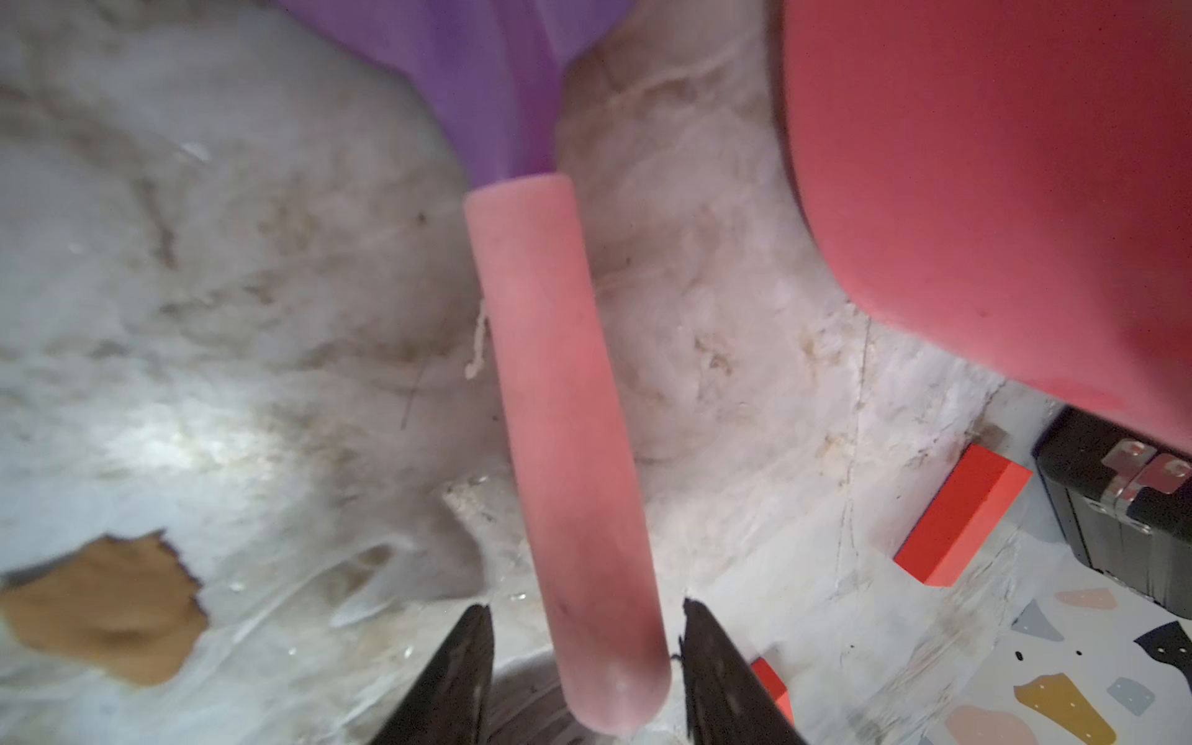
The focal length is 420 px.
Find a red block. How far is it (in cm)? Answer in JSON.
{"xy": [987, 479], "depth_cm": 17.3}
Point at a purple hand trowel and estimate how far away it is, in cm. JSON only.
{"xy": [486, 55], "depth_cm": 5.8}
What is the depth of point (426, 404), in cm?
8.1
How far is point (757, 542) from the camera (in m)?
0.145
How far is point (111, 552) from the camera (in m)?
0.070
